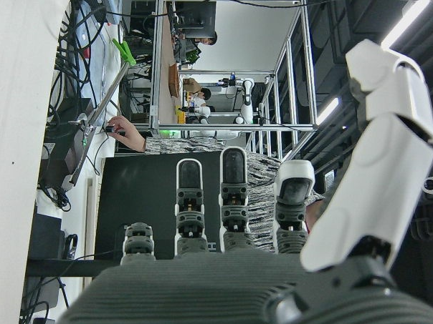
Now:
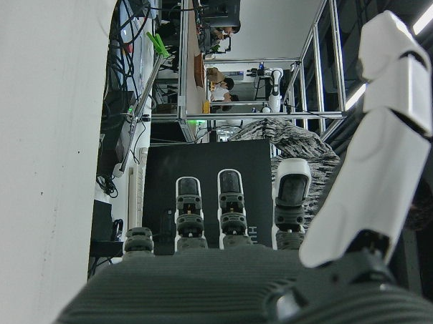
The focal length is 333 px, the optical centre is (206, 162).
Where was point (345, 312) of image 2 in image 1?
on the gripper
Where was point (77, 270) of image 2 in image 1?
[7, 294]
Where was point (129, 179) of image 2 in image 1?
[88, 191]
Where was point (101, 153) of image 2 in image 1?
[48, 163]
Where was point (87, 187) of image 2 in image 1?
[24, 201]
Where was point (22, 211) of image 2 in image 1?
out of view
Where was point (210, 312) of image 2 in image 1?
on the gripper
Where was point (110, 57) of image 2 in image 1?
[63, 62]
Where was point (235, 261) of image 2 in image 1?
on the gripper
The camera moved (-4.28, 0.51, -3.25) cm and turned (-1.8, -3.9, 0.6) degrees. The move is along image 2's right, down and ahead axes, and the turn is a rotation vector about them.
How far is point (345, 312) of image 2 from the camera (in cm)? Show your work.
Match in image 1: it moves with the camera, so can't triangulate
Depth by eye ≈ 7.6 cm
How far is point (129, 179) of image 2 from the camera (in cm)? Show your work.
Match in image 1: (88, 191)
Lens distortion: small
Without the rotation = (88, 191) rotated by (1.8, 3.9, -0.6) degrees = (113, 181)
Disparity in x = 113 − 129 = -16 px
Pixels from centre = 113 − 206 = -93 px
Depth = (focal length × move right − pixels from centre × move ahead) / disparity = (333 × (-4.28) − (-93) × (-3.25)) / (-16) = (-1425.24 − 302.25) / (-16) = -1727.49 / (-16) = 108.0 cm
